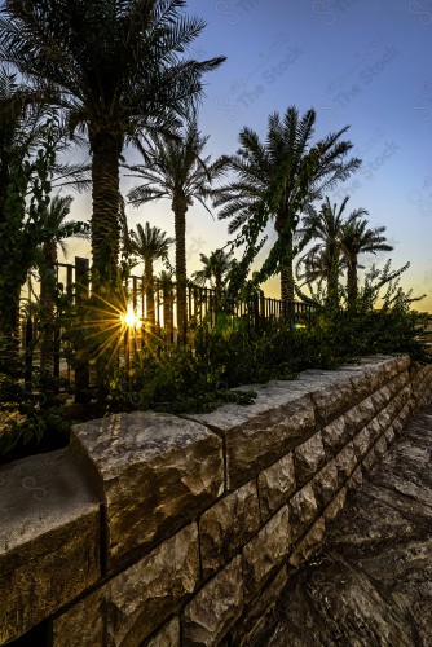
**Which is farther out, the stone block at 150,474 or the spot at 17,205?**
The spot at 17,205

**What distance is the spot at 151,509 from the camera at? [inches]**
40 inches

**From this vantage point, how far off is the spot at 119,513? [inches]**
37 inches

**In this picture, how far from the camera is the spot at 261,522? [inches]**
52 inches

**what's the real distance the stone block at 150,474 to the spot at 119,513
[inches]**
5 inches

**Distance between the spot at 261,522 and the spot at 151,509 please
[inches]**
20 inches

